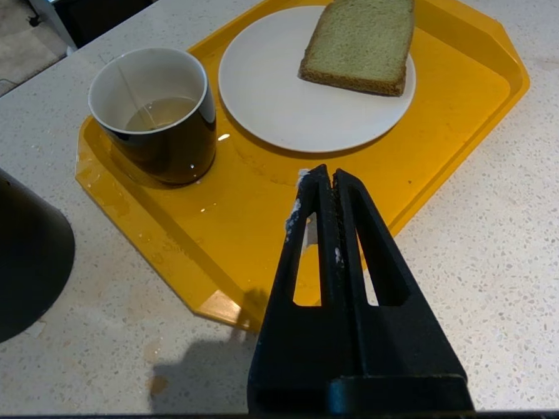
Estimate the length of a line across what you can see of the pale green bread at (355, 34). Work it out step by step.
Physical size ~ 10.1 cm
Endpoints: (315, 27), (410, 45)
Size in pixels = sqrt((410 - 315)**2 + (45 - 27)**2) = 97 px
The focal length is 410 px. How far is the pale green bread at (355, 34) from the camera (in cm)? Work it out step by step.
Depth = focal length * physical size / size in pixels = 410 * 10.1 / 97 = 42.7 cm
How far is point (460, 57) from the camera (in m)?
0.453
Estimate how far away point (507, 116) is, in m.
0.415
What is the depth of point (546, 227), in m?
0.354
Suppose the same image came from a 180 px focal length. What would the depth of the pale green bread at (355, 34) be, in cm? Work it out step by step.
Depth = focal length * physical size / size in pixels = 180 * 10.1 / 97 = 18.7 cm
